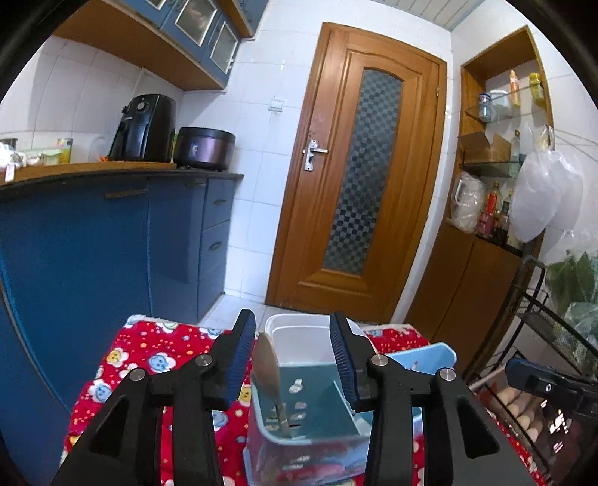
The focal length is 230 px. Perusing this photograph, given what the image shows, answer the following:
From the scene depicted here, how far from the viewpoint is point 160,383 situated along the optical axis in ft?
0.210

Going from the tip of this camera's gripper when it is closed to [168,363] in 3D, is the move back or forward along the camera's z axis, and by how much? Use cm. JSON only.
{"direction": "forward", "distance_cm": 12.4}

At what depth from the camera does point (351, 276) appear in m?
1.388

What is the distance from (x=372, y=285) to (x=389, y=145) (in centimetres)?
85.9

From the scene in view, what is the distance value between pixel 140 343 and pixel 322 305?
4.162ft

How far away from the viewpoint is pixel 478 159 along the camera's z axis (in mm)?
814

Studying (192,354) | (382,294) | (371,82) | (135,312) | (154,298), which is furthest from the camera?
(382,294)

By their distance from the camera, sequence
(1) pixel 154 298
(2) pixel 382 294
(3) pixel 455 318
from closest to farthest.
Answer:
(1) pixel 154 298, (3) pixel 455 318, (2) pixel 382 294

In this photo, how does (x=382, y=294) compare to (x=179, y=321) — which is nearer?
(x=179, y=321)

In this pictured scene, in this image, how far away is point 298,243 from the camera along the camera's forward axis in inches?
52.66

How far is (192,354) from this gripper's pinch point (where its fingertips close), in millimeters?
234

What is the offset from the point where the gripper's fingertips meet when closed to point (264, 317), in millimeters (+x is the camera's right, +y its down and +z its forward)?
(-183, 337, 1241)

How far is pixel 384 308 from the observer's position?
56.38 inches

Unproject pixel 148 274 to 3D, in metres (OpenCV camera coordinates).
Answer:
(-0.454, 0.056, 0.615)

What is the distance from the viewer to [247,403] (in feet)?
0.773

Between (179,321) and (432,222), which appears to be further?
(432,222)

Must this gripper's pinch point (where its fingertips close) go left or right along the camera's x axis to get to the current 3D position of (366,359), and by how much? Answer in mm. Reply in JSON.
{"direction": "right", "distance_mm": 27}

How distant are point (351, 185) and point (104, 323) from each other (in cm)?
126.7

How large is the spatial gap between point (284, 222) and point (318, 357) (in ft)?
3.441

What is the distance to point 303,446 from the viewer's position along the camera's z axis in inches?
3.58

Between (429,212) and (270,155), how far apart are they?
3.321 ft

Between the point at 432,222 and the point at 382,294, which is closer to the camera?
the point at 432,222

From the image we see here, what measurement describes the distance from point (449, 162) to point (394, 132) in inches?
15.28

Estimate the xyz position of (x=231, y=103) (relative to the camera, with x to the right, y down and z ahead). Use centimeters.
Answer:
(-37.2, -91.2, 112.3)

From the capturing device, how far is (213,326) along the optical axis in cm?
118.0

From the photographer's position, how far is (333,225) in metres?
1.302

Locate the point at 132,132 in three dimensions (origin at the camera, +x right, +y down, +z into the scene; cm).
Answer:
(-58.3, -44.5, 58.8)
